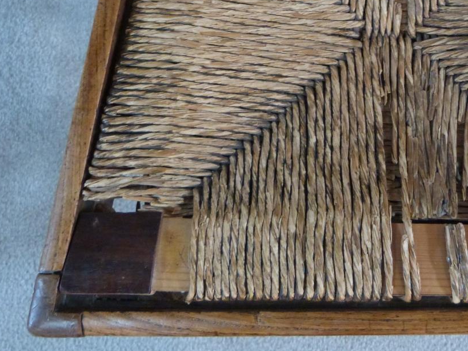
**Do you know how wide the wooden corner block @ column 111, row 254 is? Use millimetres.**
62 mm

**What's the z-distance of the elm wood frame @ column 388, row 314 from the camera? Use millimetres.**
664 mm

